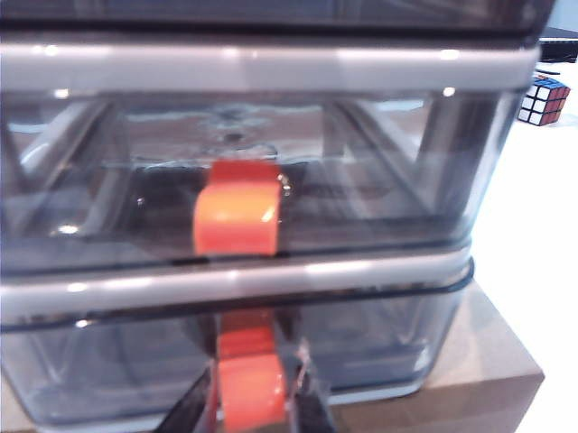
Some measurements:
**Question:** Estimate how far from the lens point (x=449, y=283) is. No need to be exact.
**Answer:** Approx. 0.14 m.

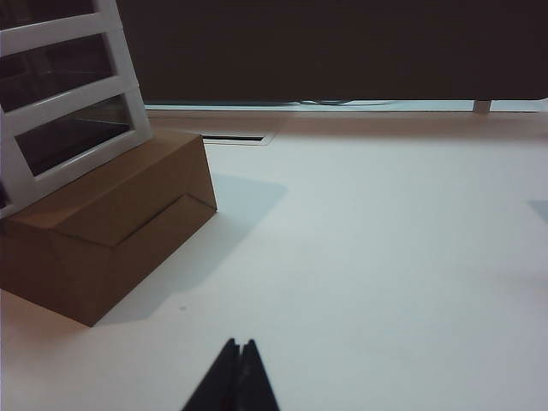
**Question:** Estimate how far from the lens point (x=534, y=66) is. No need to be exact.
**Answer:** Approx. 0.55 m.

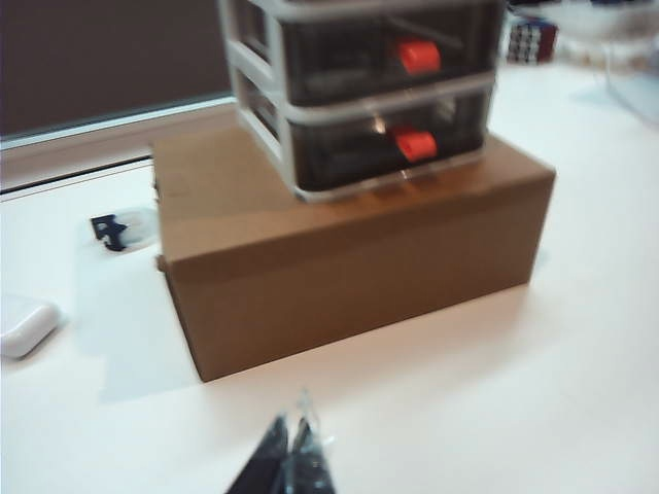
**Question:** Estimate how far from the lens point (x=162, y=291) is. No need to be exact.
**Answer:** Approx. 0.36 m.

